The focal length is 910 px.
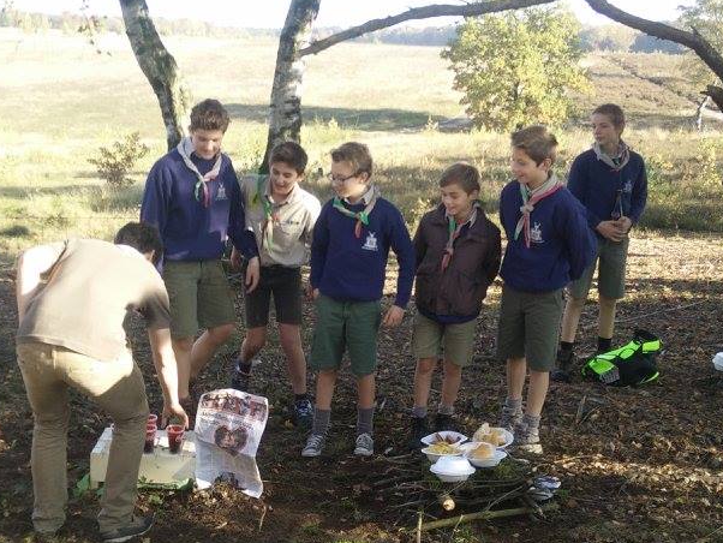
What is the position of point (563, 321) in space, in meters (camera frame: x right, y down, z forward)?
(1.48, 0.36, 6.73)

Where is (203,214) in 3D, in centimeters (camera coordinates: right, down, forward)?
(-92, -33, 525)

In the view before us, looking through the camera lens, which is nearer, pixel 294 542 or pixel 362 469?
pixel 294 542

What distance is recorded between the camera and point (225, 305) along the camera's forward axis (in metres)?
5.54

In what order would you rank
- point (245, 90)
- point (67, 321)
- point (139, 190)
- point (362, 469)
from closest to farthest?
point (67, 321)
point (362, 469)
point (139, 190)
point (245, 90)

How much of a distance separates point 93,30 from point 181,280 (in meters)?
6.12

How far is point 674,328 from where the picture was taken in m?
7.83

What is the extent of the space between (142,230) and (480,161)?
20.5 m

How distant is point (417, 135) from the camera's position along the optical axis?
3920 cm

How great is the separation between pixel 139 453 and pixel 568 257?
2.53m

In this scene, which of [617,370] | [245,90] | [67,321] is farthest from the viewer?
[245,90]

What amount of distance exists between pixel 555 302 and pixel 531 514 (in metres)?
1.23

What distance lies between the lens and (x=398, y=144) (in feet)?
105

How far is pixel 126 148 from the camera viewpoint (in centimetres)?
2136

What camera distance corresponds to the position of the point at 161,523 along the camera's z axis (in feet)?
14.0

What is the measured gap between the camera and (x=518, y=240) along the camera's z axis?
16.6ft

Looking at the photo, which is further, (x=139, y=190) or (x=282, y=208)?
(x=139, y=190)

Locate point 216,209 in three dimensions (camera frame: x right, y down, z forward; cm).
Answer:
(-85, -36, 529)

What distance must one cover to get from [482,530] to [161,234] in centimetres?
243

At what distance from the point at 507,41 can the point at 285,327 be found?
1536 inches

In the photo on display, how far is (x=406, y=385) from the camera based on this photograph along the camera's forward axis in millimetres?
6565

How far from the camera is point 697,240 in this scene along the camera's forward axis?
1283cm
